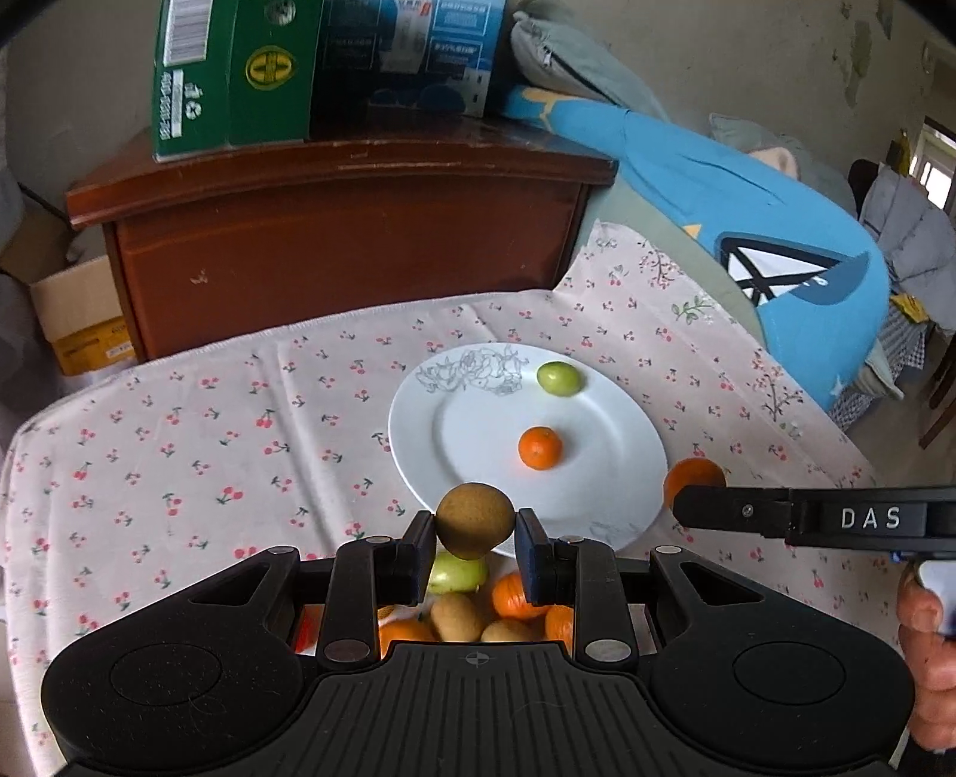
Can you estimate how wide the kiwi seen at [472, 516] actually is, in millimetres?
My estimate is 28 mm.
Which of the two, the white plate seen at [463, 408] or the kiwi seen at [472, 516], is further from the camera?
The white plate is farther.
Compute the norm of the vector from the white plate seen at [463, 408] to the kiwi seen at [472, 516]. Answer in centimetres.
approx 18.9 cm
